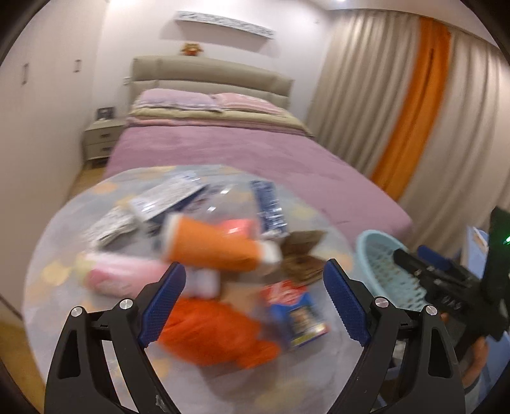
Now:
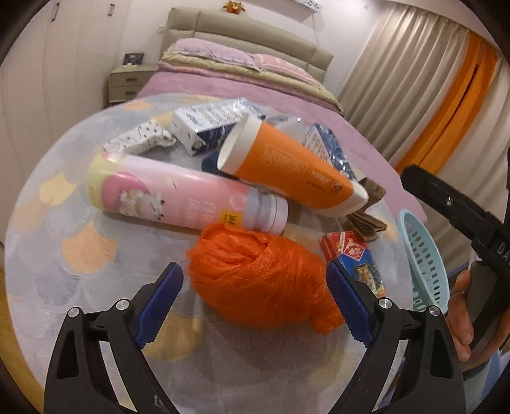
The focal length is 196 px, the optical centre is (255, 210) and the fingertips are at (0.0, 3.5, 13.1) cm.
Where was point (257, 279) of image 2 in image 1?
[180, 337]
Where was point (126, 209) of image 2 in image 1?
[106, 291]
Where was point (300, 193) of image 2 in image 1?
[223, 266]
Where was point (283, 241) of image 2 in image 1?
[208, 306]
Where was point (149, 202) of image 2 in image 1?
[121, 286]
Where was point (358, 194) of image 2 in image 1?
[265, 261]
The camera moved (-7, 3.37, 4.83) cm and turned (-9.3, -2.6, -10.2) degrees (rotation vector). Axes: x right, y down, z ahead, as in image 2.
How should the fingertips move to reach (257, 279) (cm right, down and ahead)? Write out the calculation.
Same point in image 1: (180, 337)
Lens distortion: too large to triangulate
Depth by eye ≈ 9.7 cm
Right of the camera = (x - centre x) · depth / focal length = (257 - 255) · 9.7 / 196 = 0.1 cm
Down from the camera = (y - centre y) · depth / focal length = (279 - 210) · 9.7 / 196 = 3.4 cm
From the fingertips = (right, down, depth) - fingertips = (0.1, 3.4, 9.7) - (0.0, 3.5, 13.1) = (0.1, -0.1, -3.4) cm
Between the fingers? maybe
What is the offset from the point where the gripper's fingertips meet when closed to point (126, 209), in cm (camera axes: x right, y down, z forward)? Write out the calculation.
Same point in image 1: (106, 291)
Lens distortion: too large to triangulate
Depth by eye ≈ 12.2 cm
Right of the camera ≈ -9.5 cm
Down from the camera ≈ -0.1 cm
From the fingertips = (right, down, depth) - fingertips = (-9.5, -0.1, 12.2) - (0.0, 3.5, 13.1) = (-9.5, -3.6, -0.9) cm
Between the fingers? no
